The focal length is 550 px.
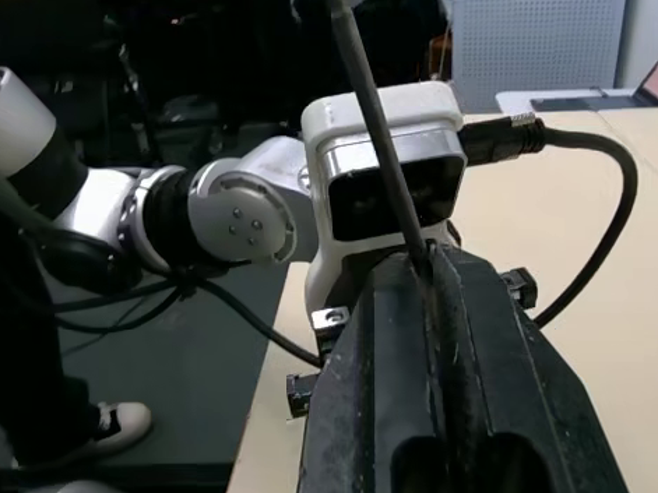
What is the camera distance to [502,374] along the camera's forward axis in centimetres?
6.3

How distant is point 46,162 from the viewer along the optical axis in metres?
0.33

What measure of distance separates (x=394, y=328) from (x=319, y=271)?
14.8cm

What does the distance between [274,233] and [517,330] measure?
0.24 metres

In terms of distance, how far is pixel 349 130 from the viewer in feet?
0.55

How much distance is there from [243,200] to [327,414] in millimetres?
240

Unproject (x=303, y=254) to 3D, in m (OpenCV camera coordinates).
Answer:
(-0.013, 0.004, 0.311)

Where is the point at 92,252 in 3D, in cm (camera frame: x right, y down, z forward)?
(-14.3, 0.3, 34.6)

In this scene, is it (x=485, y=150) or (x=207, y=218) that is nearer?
(x=485, y=150)

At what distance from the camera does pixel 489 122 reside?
0.597ft

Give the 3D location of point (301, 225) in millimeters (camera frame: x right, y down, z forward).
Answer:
(-14, -12, 296)

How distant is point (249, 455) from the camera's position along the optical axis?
32.8 centimetres

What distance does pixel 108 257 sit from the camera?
0.35 m

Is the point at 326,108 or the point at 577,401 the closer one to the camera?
the point at 577,401

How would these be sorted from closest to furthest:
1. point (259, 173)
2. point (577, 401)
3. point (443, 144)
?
point (577, 401) < point (443, 144) < point (259, 173)

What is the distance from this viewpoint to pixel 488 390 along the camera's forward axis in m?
0.06

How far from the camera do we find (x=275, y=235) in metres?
0.30

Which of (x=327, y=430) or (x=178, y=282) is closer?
(x=327, y=430)

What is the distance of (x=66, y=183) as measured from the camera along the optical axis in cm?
34.3

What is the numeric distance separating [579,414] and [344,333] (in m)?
0.03

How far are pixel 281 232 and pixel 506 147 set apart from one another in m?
0.15

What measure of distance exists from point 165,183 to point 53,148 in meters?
0.07

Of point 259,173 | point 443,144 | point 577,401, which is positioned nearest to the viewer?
point 577,401
